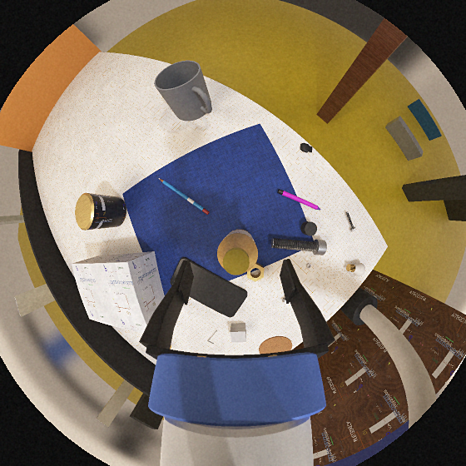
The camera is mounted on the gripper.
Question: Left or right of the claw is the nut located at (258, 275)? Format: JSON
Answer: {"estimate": "right"}

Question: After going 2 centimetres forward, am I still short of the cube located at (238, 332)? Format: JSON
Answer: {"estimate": true}

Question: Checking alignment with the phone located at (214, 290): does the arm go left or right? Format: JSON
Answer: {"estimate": "left"}

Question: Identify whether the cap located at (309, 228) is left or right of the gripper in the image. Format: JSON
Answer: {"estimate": "right"}

